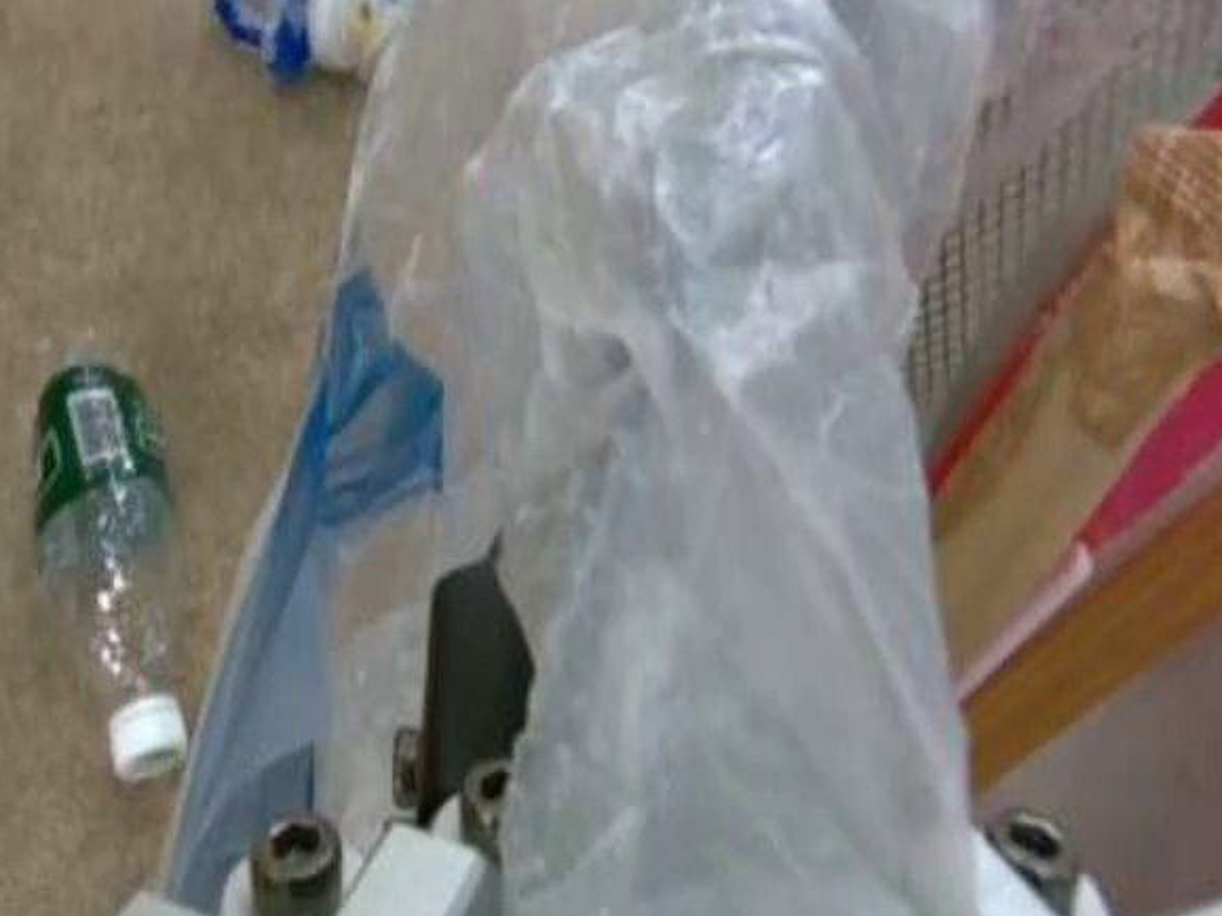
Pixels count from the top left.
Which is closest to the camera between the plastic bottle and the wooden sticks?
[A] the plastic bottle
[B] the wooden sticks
[B] the wooden sticks
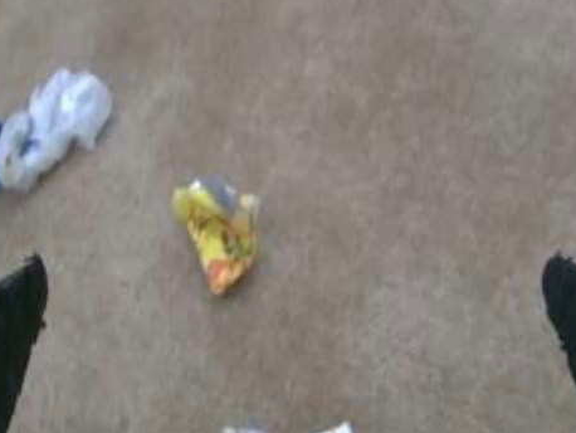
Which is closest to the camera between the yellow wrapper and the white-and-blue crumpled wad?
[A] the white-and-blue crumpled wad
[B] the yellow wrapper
[B] the yellow wrapper
